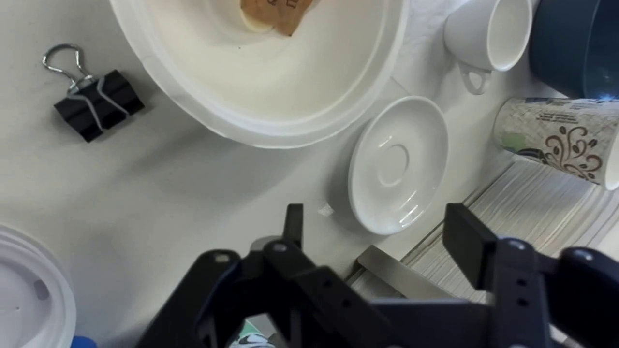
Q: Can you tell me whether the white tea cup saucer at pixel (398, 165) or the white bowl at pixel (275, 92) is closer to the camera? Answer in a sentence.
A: In the depth comparison of the white tea cup saucer at pixel (398, 165) and the white bowl at pixel (275, 92), the closer one is the white bowl.
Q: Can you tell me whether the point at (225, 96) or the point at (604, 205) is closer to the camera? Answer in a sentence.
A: In the depth comparison of the point at (225, 96) and the point at (604, 205), the closer one is the point at (225, 96).
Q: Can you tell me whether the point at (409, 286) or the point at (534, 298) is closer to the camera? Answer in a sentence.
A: In the depth comparison of the point at (409, 286) and the point at (534, 298), the closer one is the point at (534, 298).
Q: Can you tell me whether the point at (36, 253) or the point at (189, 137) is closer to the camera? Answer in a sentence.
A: In the depth comparison of the point at (36, 253) and the point at (189, 137), the closer one is the point at (36, 253).
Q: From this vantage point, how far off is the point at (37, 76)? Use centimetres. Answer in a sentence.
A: The distance from the camera to the point at (37, 76) is 15.7 cm.
